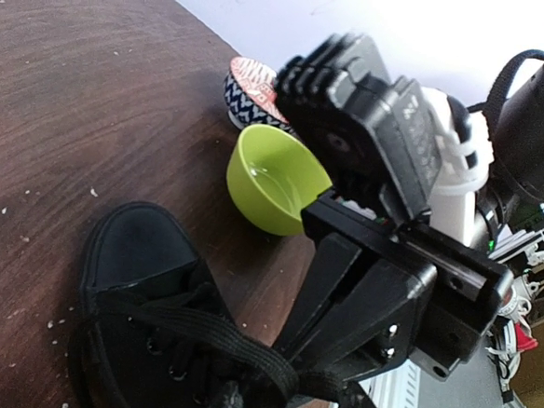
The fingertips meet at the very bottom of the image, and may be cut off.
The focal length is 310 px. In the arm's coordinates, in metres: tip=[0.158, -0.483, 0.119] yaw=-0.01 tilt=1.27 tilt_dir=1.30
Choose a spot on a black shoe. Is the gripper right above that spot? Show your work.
Black shoe: at (189, 381)
Going straight down, the gripper lands at: (287, 396)
Offset right in the image: about -0.012 m
Offset up in the image: about 0.014 m
Image right, in the arm's axes = (cos(yaw), sin(yaw)) = (cos(-0.01), sin(-0.01)) = (1.000, -0.010)
Image up, in the arm's axes = (-sin(yaw), cos(yaw)) = (0.010, 1.000)
Move = offset right * image right + offset up * image up = -0.012 * (1.000, -0.010) + 0.014 * (0.010, 1.000) = (-0.012, 0.014) m
Goal = tip + move = (0.158, -0.483) + (-0.012, 0.014) = (0.146, -0.469) m
Distance to move = sqrt((-0.012)^2 + 0.014^2) = 0.018 m
Lined up (within 0.02 m)? 0.018 < 0.02, so yes
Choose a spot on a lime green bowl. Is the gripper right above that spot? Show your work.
Lime green bowl: at (276, 177)
Going straight down, the gripper lands at: (287, 396)
Offset right in the image: about 0.046 m, after correcting for the viewing angle (in raw pixels, the point is left of the landing spot)
Offset up in the image: about 0.236 m
Image right, in the arm's axes = (cos(yaw), sin(yaw)) = (cos(-0.01), sin(-0.01)) = (1.000, -0.010)
Image up, in the arm's axes = (-sin(yaw), cos(yaw)) = (0.010, 1.000)
Move = offset right * image right + offset up * image up = 0.046 * (1.000, -0.010) + 0.236 * (0.010, 1.000) = (0.048, 0.236) m
Goal = tip + move = (0.158, -0.483) + (0.048, 0.236) = (0.206, -0.247) m
Distance to move = sqrt(0.048^2 + 0.236^2) = 0.241 m
Lined up (within 0.02 m)? 0.241 >= 0.02, so no
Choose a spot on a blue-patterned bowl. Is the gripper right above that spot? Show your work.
Blue-patterned bowl: at (249, 97)
Going straight down, the gripper lands at: (287, 396)
Offset right in the image: about -0.023 m
Offset up in the image: about 0.274 m
Image right, in the arm's axes = (cos(yaw), sin(yaw)) = (cos(-0.01), sin(-0.01)) = (1.000, -0.010)
Image up, in the arm's axes = (-sin(yaw), cos(yaw)) = (0.010, 1.000)
Move = offset right * image right + offset up * image up = -0.023 * (1.000, -0.010) + 0.274 * (0.010, 1.000) = (-0.020, 0.274) m
Goal = tip + move = (0.158, -0.483) + (-0.020, 0.274) = (0.138, -0.209) m
Distance to move = sqrt((-0.020)^2 + 0.274^2) = 0.275 m
Lined up (within 0.02 m)? 0.275 >= 0.02, so no
